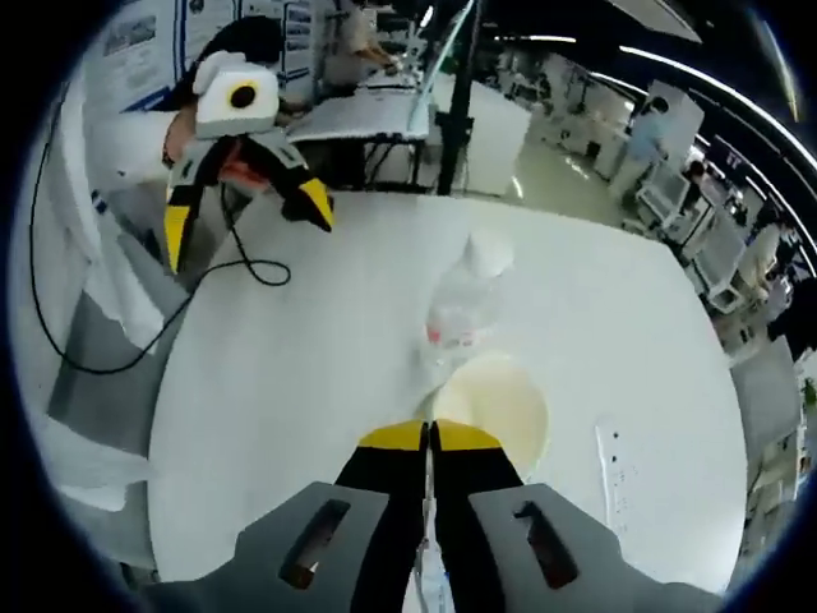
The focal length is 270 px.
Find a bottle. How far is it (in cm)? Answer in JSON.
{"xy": [466, 299], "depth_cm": 19.4}
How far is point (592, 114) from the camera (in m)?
3.037
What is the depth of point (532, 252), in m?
0.452
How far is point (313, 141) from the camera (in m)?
0.361
